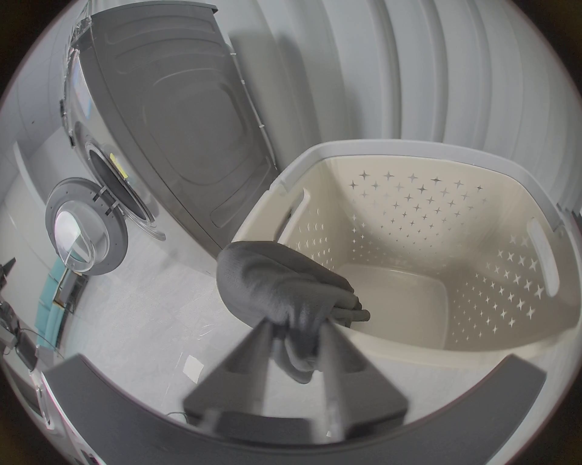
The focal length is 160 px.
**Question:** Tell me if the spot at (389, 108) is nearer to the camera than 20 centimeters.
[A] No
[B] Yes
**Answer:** [A] No

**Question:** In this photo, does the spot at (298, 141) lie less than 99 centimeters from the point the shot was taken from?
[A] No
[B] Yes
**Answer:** [B] Yes

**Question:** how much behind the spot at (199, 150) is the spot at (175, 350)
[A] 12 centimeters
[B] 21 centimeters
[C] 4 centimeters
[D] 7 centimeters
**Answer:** [A] 12 centimeters

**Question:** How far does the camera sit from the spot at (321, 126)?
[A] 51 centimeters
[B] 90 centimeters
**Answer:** [A] 51 centimeters

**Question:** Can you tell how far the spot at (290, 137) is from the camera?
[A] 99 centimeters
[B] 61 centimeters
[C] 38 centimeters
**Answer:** [B] 61 centimeters

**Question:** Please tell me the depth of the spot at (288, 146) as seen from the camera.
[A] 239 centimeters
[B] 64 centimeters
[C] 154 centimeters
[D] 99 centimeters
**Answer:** [B] 64 centimeters

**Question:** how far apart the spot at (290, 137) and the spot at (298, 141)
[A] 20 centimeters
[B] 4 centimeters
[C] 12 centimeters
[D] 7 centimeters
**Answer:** [B] 4 centimeters

